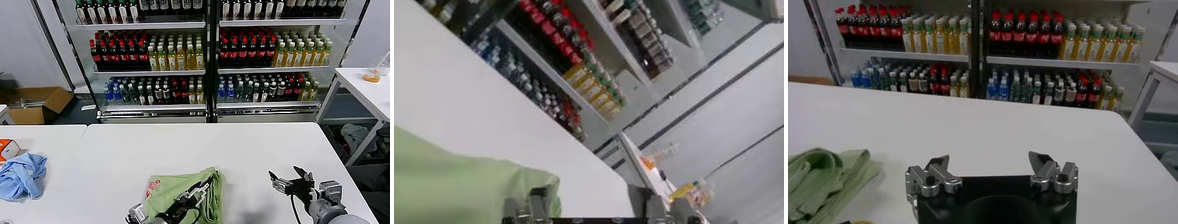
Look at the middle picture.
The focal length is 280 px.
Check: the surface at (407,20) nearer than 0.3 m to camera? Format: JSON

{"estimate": false}

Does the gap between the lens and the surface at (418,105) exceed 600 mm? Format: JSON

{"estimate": false}

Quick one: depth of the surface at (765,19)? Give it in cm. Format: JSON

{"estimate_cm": 159.8}

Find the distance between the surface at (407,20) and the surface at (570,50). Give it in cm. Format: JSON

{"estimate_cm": 102.6}

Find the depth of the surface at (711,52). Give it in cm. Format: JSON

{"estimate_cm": 162.2}

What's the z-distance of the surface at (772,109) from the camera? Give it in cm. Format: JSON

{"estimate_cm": 313.2}

